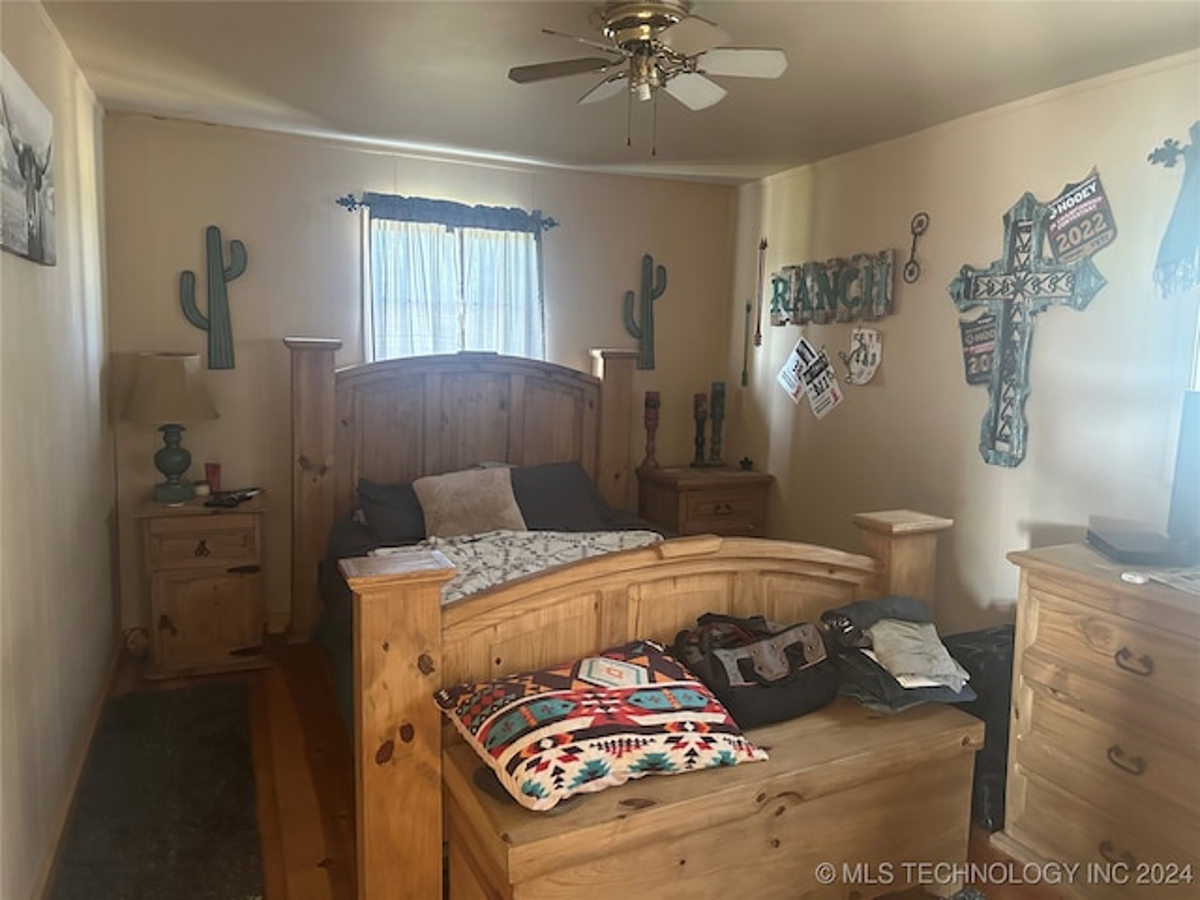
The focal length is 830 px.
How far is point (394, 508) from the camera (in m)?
3.613
